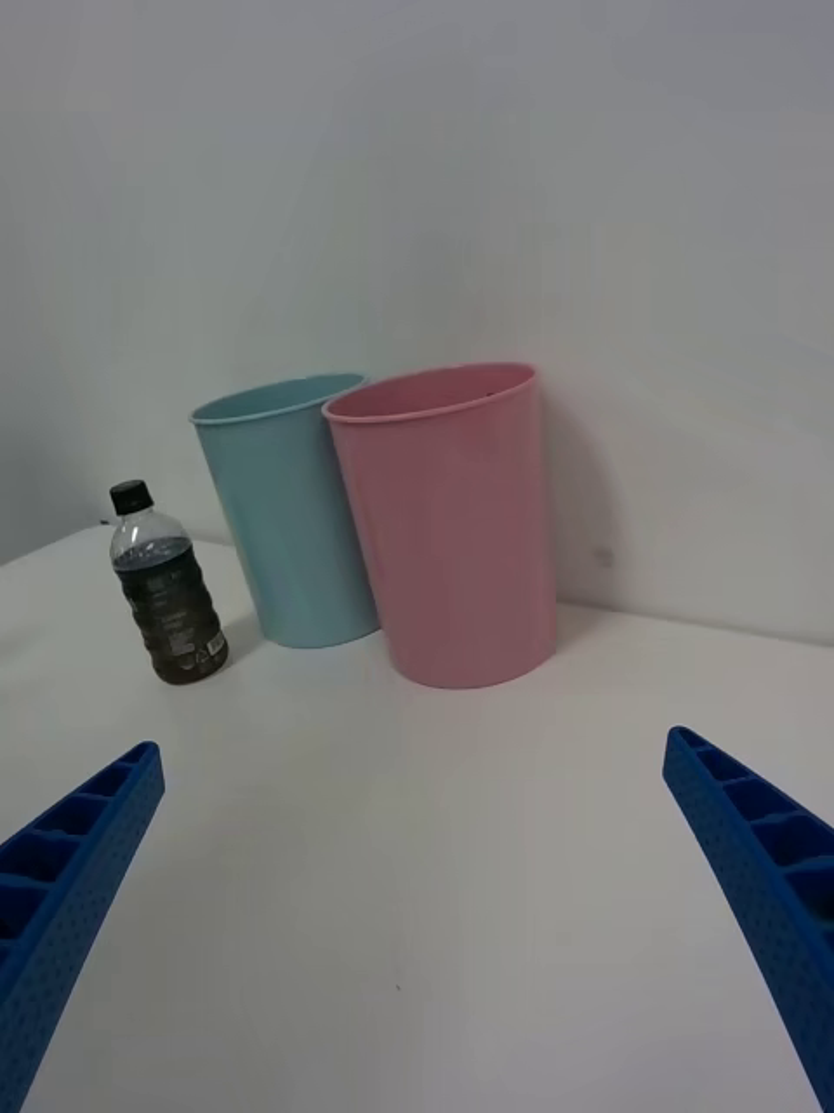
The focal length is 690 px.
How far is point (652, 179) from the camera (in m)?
0.443
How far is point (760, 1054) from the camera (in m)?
0.274
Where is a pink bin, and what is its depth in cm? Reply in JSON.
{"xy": [447, 496], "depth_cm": 46.3}
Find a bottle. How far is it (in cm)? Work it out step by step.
Position in the image: (164, 581)
Opposite edges: (124, 484), (202, 677)
Apparent span = √((202 − 124)² + (677 − 484)²) = 208 px
Actual span ≈ 18.2 cm
Distance = focal length × actual span ÷ apparent span = 690 × 18.2 ÷ 208 = 60.4 cm
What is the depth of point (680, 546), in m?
0.543
